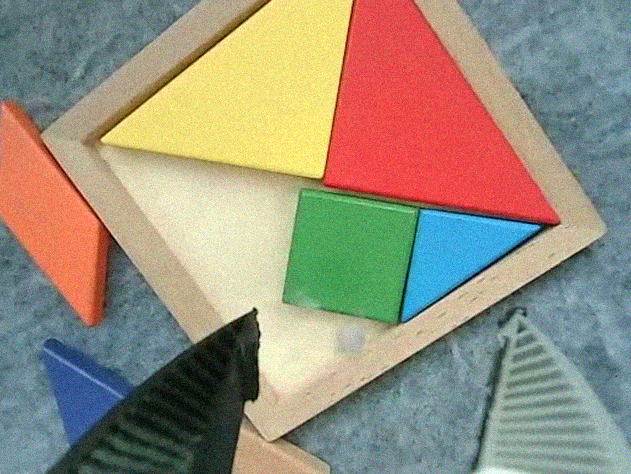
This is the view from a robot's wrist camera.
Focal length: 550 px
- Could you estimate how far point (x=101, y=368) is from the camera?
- Around 18.1 cm.
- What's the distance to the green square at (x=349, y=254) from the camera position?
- Around 16.4 cm.
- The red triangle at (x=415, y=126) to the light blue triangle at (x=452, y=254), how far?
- Around 3.8 cm.
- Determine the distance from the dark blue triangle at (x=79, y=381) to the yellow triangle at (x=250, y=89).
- Around 10.8 cm.
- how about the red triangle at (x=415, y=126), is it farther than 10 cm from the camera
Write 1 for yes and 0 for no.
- 1
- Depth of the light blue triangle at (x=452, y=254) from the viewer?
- Around 16.2 cm.
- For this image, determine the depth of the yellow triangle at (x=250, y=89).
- Around 15.9 cm.
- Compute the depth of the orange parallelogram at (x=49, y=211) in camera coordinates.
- Around 16.9 cm.
